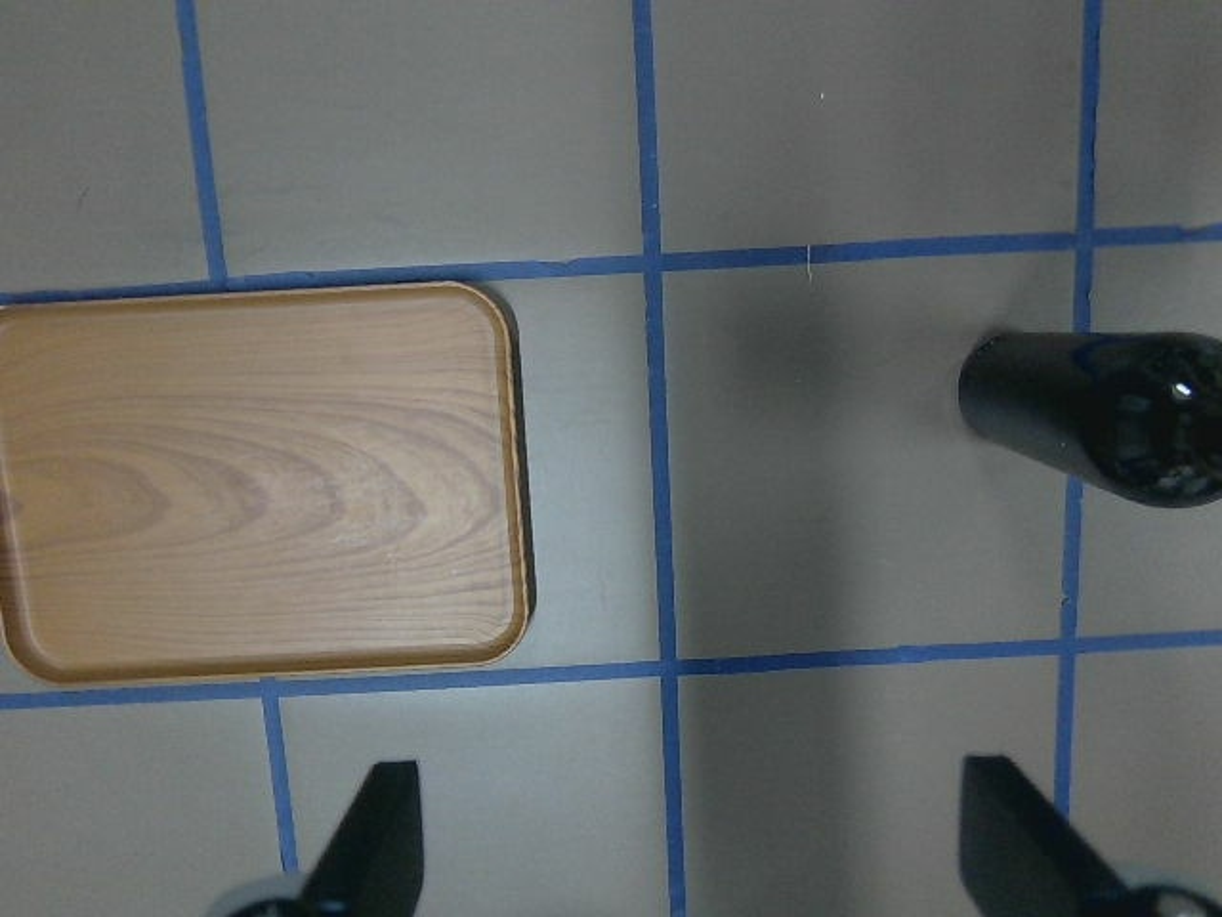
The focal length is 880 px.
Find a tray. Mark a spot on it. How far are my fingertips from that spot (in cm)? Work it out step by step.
Where the fingertips would meet: at (684, 778), depth: about 16.0 cm
Tray: at (260, 482), depth: about 51.3 cm
Ahead = object depth - fingertip depth = 51.3 - 16.0 = 35.3 cm
Right of the fingertips: about -22.0 cm
Down from the fingertips: about -4.4 cm
Total distance = sqrt(ahead^2 + right^2 + down^2) = sqrt(35.3^2 + (-22.0)^2 + (-4.4)^2) = 41.8 cm
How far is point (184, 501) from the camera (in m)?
0.515
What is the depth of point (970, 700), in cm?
54.1
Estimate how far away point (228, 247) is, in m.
0.492
